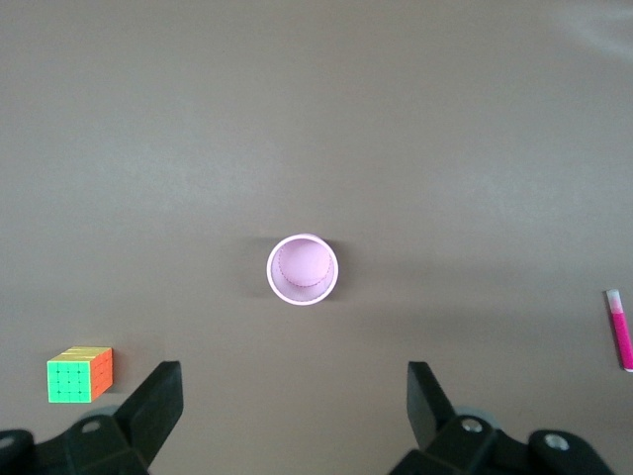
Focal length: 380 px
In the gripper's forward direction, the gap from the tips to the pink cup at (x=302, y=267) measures 16.3 inches.
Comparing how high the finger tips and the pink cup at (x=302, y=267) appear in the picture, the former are lower.
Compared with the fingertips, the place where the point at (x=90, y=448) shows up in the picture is lower.
